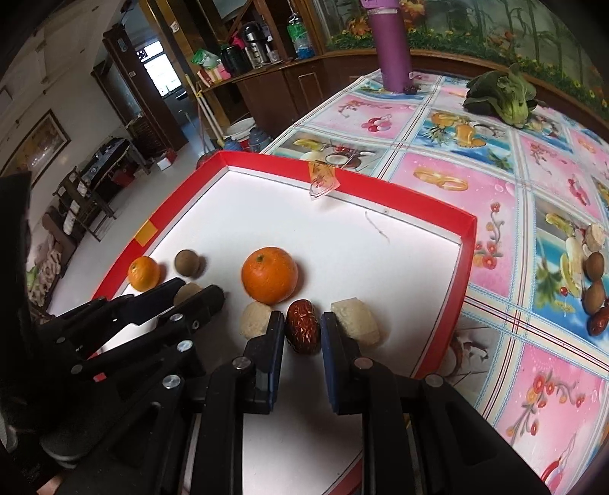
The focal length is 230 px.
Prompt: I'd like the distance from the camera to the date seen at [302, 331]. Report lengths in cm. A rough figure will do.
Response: Roughly 11 centimeters.

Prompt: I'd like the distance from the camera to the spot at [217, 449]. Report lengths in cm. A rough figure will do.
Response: Roughly 4 centimeters.

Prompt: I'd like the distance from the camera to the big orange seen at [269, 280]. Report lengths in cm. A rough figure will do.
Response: Roughly 12 centimeters.

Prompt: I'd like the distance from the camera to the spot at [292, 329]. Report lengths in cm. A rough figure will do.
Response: Roughly 12 centimeters.

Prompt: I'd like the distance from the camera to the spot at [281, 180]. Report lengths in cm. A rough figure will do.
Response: Roughly 21 centimeters.

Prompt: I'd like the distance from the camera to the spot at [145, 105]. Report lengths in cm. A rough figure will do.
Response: Roughly 212 centimeters.

